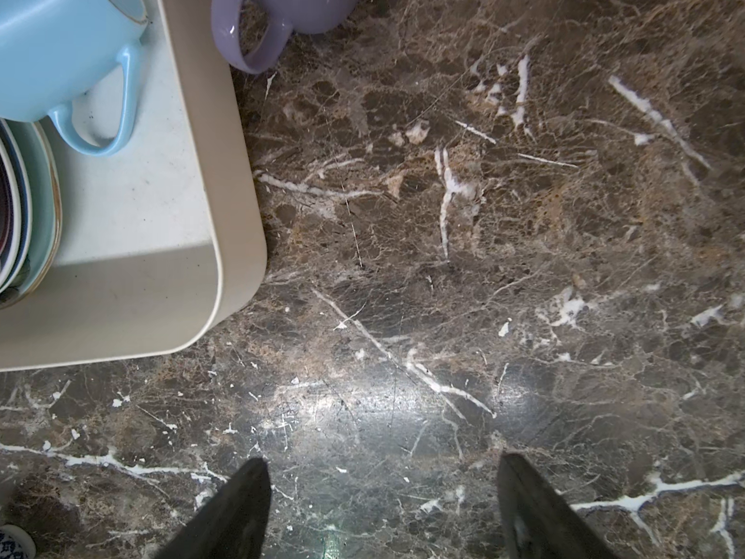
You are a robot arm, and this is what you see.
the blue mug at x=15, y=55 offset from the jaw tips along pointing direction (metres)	0.161
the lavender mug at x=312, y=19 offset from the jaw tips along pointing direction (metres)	0.185
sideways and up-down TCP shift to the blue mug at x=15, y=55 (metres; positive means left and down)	0.207, -0.115
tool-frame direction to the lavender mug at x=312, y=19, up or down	up
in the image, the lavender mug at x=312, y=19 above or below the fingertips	above
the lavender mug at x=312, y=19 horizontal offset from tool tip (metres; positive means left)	0.041
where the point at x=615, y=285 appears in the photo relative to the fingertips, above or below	above
